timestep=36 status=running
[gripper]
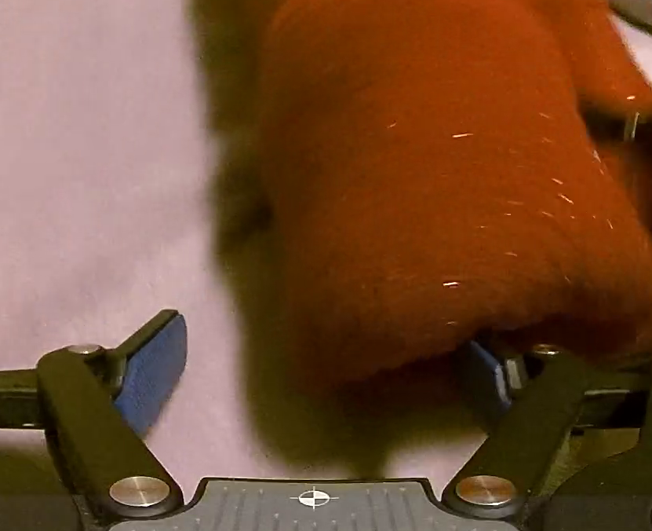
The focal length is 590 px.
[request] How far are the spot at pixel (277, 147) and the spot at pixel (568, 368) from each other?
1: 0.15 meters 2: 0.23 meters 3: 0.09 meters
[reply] 3
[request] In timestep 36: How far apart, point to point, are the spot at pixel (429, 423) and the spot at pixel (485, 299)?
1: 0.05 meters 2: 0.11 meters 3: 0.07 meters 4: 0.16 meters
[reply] 3
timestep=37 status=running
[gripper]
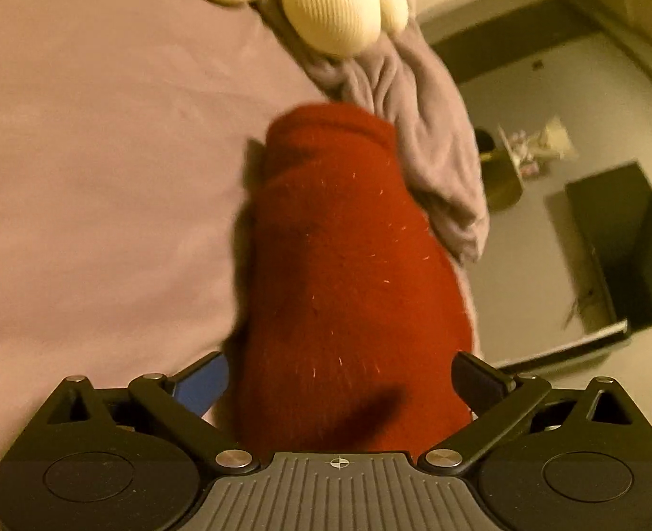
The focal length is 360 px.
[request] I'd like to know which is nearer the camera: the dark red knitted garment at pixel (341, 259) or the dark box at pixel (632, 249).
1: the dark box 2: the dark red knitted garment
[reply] 2
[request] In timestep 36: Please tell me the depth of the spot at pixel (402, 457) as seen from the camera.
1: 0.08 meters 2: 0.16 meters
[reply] 2
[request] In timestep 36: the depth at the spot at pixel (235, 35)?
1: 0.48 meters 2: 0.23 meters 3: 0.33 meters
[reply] 2
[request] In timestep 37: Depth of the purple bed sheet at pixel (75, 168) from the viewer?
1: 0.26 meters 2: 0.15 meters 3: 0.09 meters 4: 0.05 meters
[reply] 2
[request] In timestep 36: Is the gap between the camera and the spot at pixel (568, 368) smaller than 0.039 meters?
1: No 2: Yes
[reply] 1
